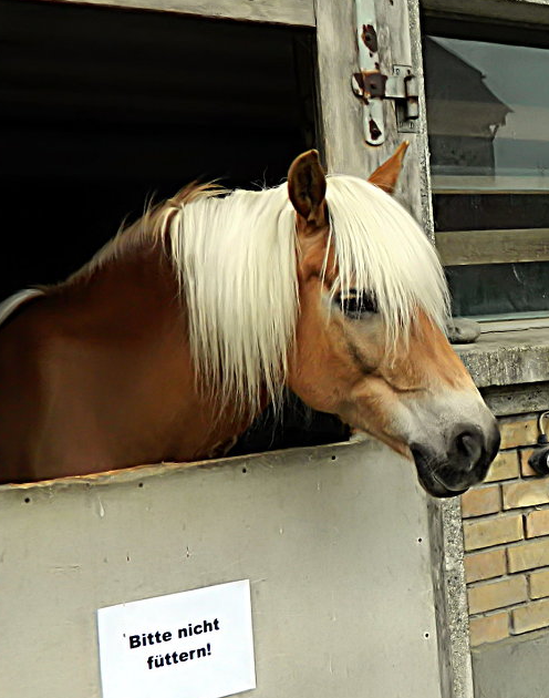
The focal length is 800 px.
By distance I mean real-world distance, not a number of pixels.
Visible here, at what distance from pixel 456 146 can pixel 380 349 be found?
1196 mm

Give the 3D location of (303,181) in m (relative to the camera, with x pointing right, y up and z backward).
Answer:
(0.05, 0.30, -1.46)

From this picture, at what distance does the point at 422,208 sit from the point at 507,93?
0.83 meters

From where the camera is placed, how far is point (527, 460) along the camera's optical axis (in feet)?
7.47

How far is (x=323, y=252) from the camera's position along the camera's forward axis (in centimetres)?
150

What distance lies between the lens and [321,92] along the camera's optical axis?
5.83 feet

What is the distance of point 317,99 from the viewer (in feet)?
5.90

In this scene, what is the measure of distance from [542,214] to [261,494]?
1.46 m

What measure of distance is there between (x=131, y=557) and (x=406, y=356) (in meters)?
0.67

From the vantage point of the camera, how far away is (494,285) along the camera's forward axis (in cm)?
246

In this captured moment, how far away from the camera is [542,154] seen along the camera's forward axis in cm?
262

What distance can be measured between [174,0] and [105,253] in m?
0.55

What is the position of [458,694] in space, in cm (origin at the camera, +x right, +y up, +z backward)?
(47, -88, -207)

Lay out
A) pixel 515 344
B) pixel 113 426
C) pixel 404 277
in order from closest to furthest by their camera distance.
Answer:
pixel 404 277, pixel 113 426, pixel 515 344

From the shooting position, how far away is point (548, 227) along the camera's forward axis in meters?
2.60

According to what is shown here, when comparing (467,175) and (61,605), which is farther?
(467,175)

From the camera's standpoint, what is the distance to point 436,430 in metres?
1.42

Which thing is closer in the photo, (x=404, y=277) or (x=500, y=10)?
(x=404, y=277)

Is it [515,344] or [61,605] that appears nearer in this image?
[61,605]

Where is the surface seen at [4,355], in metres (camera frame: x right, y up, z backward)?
(-0.62, -0.01, -1.87)

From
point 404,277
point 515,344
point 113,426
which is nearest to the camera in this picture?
point 404,277

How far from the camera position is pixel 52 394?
179cm

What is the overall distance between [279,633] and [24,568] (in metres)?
0.57
